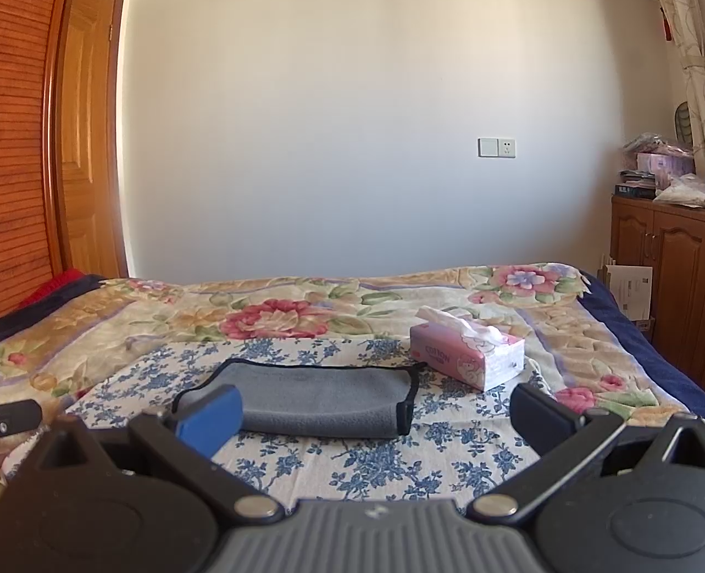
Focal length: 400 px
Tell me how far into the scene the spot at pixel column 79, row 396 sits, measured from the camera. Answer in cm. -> It's about 56.2 cm away.
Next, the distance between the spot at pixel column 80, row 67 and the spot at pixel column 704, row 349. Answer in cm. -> They're about 290.5 cm apart.
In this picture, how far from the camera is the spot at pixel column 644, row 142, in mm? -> 1353 mm or so.
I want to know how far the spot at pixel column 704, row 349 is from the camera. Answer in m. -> 0.948 m or so.
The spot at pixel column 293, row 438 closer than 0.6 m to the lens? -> Yes
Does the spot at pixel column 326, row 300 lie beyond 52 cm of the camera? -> Yes
